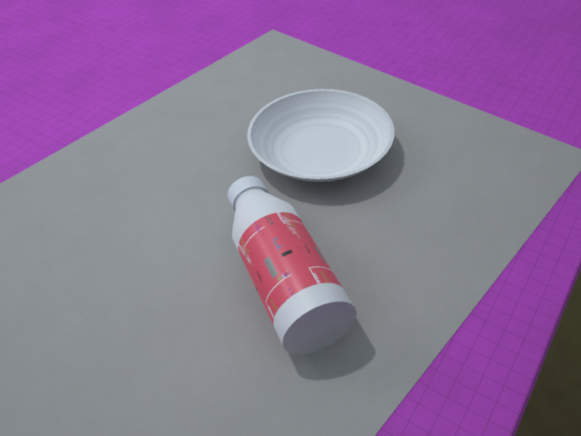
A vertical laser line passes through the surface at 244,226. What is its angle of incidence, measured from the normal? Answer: Around 44 deg.
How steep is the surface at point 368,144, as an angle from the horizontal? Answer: Around 28 deg.
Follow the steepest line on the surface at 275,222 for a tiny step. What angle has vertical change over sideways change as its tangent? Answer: Around 4 deg.
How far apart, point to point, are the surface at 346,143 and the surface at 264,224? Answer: Around 6.4 in.
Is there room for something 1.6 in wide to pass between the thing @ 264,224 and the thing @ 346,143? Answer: No.
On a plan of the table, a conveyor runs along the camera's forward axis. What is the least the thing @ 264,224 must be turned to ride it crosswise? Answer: Around 67 deg.
